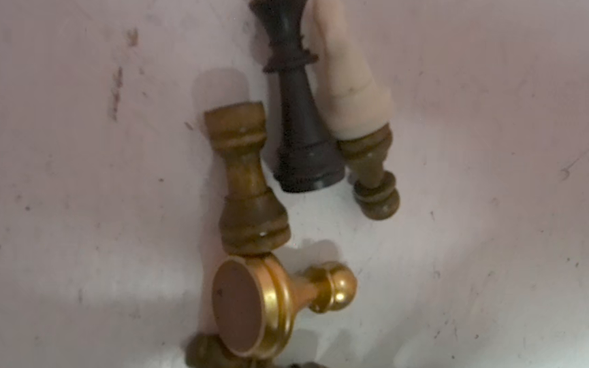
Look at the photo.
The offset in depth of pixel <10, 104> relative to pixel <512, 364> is -4in.
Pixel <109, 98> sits 4in from the camera.
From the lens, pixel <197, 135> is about 4in away.
